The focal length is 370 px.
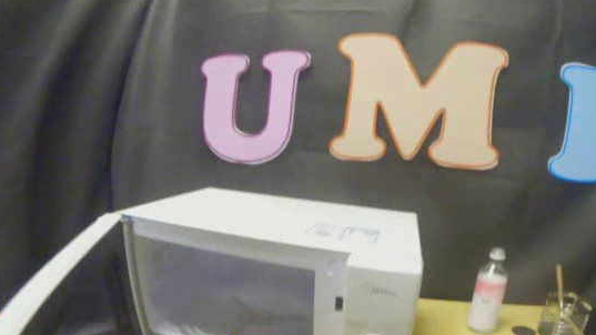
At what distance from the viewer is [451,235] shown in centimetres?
74.2

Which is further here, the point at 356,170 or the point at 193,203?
the point at 356,170

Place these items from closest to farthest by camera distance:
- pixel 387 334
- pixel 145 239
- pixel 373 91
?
1. pixel 387 334
2. pixel 145 239
3. pixel 373 91

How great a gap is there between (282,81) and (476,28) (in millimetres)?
478

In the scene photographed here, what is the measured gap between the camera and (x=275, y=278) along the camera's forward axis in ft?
1.895

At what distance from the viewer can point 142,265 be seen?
49.0 cm

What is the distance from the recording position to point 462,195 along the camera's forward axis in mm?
730

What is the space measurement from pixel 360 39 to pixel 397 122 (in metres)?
0.248

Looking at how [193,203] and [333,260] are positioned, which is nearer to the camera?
[333,260]

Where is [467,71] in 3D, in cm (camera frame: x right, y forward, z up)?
(36.3, 71.2, 25.9)

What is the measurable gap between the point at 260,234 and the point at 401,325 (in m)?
0.214

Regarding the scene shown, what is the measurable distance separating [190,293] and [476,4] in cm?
91.0

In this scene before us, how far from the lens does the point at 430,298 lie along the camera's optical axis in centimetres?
76.3

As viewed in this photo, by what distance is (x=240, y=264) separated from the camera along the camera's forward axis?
593mm

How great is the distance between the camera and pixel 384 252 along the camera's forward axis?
40.7cm

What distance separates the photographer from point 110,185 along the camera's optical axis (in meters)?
1.056

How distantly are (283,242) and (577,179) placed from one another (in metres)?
0.695

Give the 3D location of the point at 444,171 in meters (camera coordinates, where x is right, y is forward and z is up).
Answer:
(0.322, 0.741, -0.006)

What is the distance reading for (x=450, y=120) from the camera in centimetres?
73.1

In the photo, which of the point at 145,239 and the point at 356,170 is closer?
the point at 145,239

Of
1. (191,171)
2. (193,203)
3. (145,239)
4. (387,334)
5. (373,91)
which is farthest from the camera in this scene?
(191,171)

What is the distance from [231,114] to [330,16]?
36.5cm

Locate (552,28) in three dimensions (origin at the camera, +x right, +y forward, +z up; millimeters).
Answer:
(562, 633, 416)
